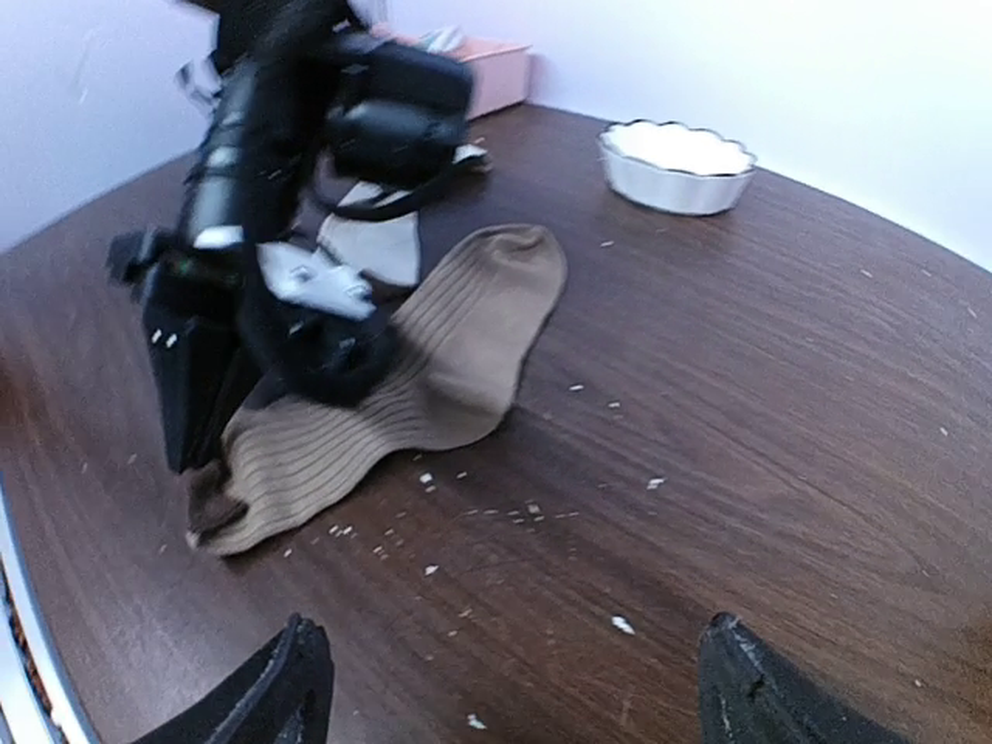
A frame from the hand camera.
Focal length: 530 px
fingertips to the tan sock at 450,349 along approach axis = 19.9 centimetres
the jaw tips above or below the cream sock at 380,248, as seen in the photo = below
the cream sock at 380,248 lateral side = left
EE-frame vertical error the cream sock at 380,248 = up: 2.3 centimetres
